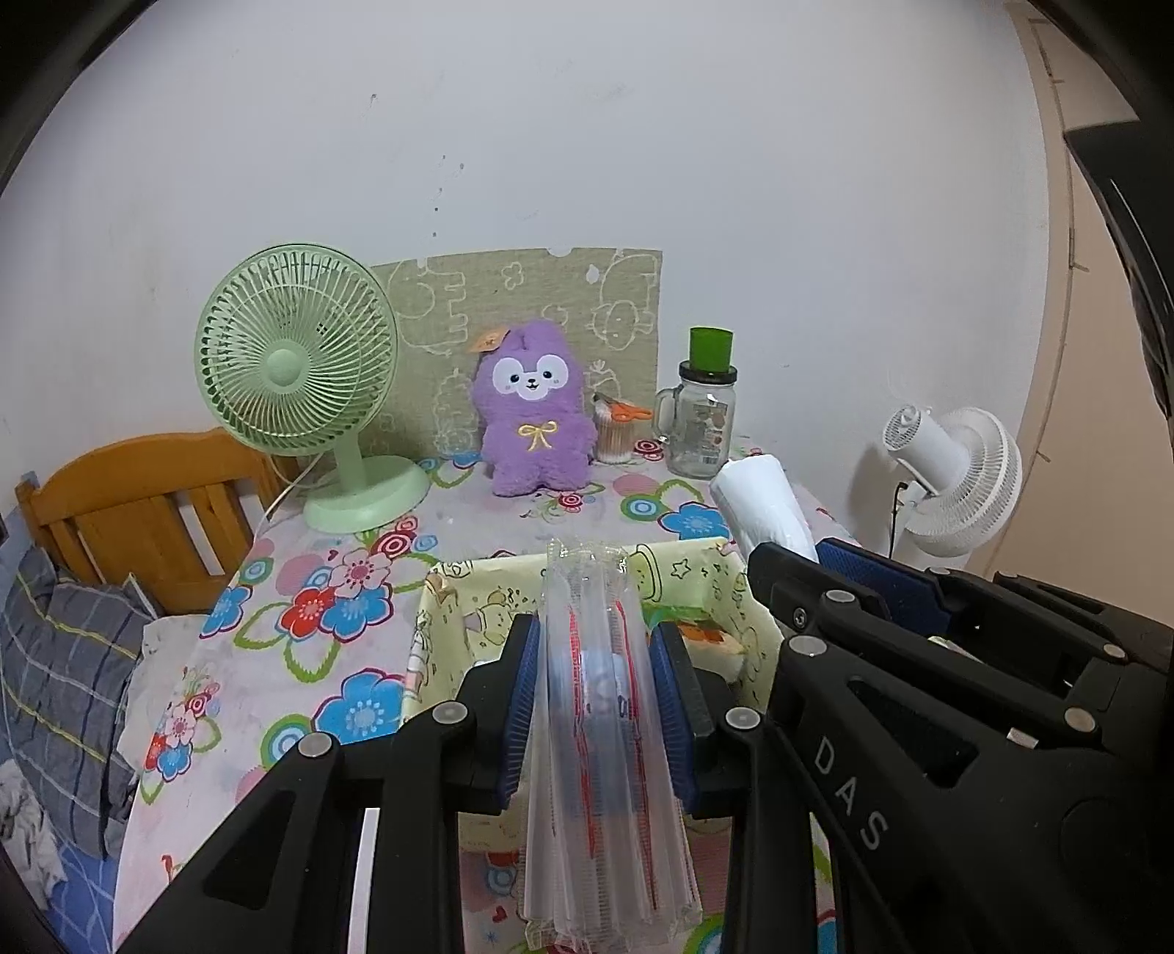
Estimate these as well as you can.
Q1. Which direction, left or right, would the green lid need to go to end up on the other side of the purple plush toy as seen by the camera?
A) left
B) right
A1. A

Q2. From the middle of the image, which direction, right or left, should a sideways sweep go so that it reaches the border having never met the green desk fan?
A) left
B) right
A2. B

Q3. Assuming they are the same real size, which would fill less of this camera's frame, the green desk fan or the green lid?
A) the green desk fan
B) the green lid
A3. B

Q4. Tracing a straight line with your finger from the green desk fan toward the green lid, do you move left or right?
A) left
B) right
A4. B

